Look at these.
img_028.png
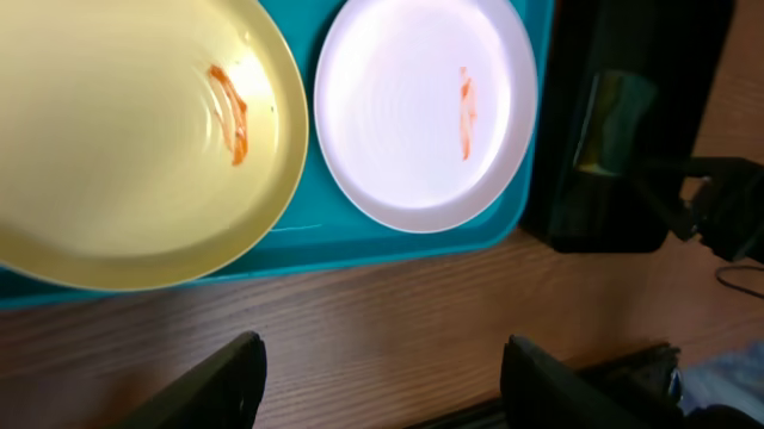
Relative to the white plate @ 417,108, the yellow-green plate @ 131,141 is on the left in the image.
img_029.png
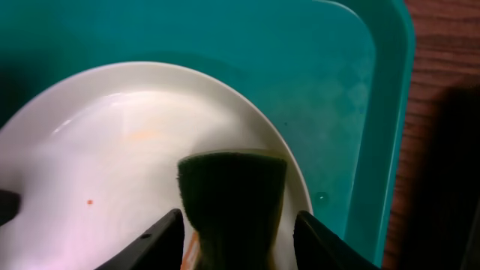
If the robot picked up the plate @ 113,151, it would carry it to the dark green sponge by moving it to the right in the frame.
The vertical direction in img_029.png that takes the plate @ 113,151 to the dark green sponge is down.
